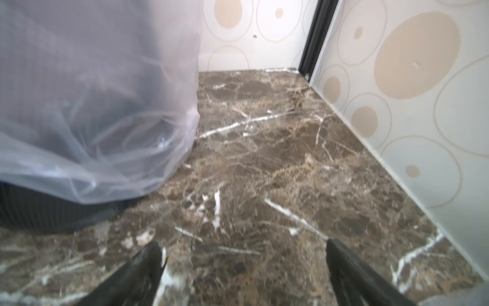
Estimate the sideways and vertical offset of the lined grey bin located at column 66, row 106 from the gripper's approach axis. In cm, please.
left 8.8, then up 6.9

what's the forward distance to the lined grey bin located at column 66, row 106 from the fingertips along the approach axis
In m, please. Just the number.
0.021

